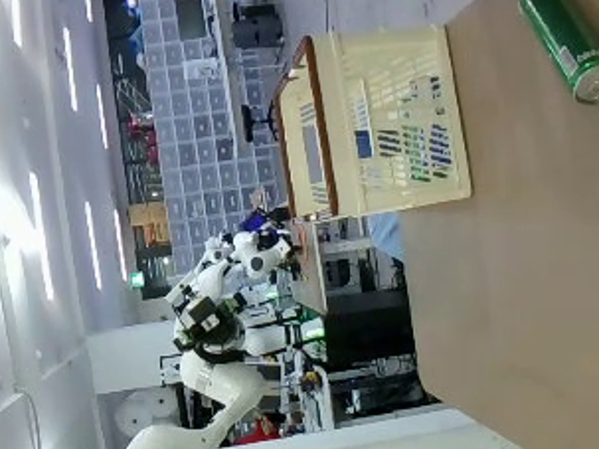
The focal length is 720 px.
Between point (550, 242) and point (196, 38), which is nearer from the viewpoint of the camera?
point (550, 242)

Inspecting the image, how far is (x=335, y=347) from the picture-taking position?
3.420 m

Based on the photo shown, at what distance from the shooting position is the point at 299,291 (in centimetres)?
373.4

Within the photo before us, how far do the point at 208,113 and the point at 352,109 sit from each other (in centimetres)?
552.2

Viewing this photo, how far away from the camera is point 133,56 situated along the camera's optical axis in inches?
269.42

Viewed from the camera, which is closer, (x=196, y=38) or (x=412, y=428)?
(x=412, y=428)

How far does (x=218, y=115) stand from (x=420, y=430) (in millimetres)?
4696

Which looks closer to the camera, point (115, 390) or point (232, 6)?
point (115, 390)

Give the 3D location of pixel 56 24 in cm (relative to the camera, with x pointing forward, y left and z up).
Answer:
(625.6, 221.6, 191.4)

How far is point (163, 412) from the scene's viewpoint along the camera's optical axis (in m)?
5.786

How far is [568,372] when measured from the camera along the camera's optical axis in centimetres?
73.9

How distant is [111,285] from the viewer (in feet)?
20.637

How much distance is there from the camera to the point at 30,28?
18.630ft

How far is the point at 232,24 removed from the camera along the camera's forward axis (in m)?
6.426

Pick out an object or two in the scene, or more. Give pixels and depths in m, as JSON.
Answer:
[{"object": "can", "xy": [570, 42], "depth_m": 0.589}]

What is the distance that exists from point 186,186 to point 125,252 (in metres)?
0.873

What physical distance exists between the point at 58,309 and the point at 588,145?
5.005 m

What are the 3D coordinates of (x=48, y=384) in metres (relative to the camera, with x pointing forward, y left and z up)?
(4.467, 1.672, -1.032)
